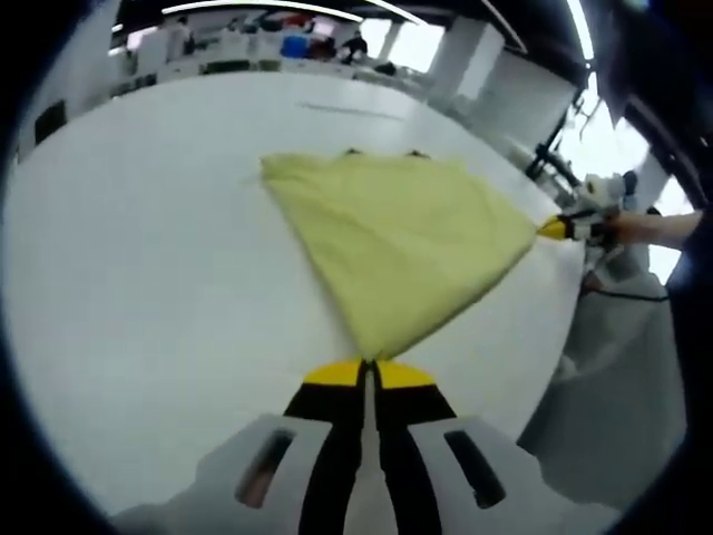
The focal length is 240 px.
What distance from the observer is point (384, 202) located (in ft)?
0.74

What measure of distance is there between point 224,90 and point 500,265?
66.6 cm

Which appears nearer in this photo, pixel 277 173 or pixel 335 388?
pixel 335 388

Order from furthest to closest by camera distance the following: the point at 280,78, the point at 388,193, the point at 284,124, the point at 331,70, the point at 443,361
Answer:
the point at 331,70 > the point at 280,78 > the point at 284,124 > the point at 388,193 > the point at 443,361

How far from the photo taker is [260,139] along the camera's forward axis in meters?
0.25

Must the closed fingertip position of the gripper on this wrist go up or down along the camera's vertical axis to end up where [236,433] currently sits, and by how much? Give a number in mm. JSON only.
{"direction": "down", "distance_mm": 31}

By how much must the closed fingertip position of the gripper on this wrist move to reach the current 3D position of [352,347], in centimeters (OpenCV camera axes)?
(-0.5, -0.2, 0.4)

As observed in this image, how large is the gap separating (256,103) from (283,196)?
1.098 feet

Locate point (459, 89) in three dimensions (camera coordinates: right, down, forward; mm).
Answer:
(1646, -3028, 3132)

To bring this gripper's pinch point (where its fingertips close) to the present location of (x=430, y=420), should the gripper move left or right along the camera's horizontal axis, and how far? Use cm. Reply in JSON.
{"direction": "right", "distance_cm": 2.4}

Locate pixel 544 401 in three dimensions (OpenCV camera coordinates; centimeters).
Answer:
(15.7, 12.3, 13.6)

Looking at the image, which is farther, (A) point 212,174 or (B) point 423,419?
(A) point 212,174

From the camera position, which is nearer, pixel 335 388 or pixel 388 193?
pixel 335 388

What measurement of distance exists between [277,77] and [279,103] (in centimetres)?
39.8

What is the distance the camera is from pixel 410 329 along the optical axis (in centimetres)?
14.4

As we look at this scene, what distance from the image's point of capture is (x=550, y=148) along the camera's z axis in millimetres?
727

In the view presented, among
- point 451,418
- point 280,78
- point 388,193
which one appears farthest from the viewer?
point 280,78

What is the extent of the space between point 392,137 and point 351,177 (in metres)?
0.22

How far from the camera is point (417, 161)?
0.33m

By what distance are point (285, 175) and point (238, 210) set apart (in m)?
0.06

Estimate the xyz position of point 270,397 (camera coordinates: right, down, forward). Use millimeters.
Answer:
(-47, 67, 96)

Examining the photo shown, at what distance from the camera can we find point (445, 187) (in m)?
0.30

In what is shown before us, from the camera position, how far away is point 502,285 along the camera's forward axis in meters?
0.21

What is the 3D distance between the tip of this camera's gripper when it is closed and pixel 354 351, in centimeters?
0.5

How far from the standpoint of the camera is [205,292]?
0.384 feet

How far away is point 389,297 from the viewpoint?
154 mm

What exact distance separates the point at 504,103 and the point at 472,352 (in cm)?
541.9
